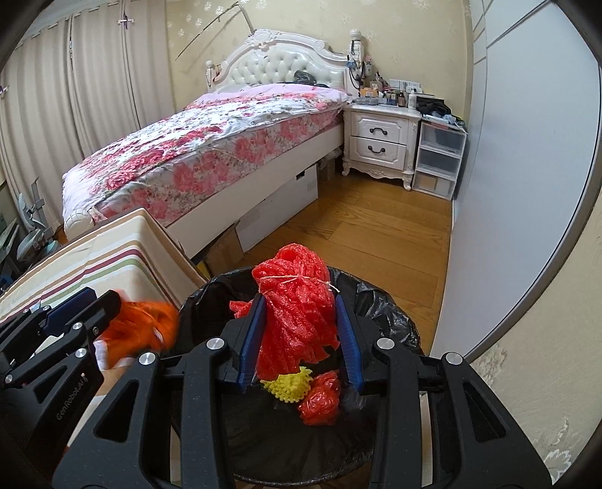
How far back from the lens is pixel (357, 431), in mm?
About 174 millimetres
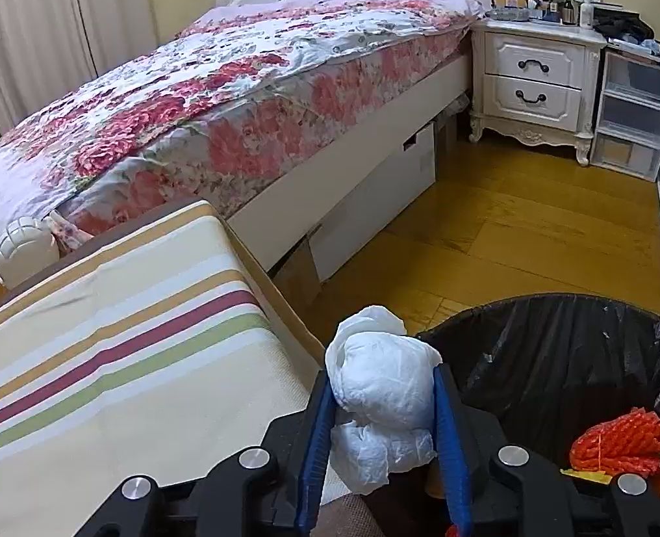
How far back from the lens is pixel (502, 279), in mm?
About 1008 millimetres
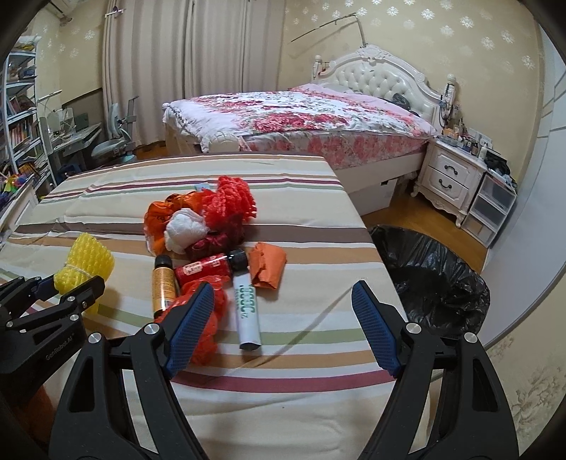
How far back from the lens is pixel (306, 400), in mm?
About 117 millimetres
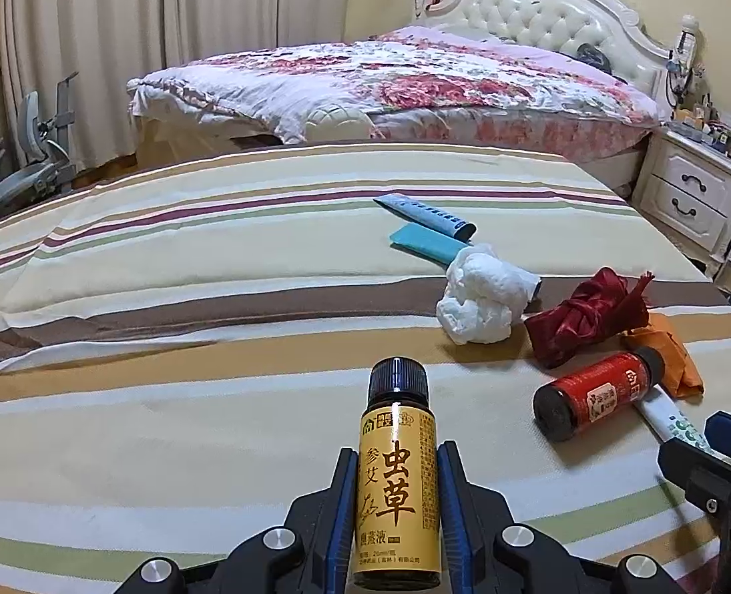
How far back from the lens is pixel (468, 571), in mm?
About 64 millimetres
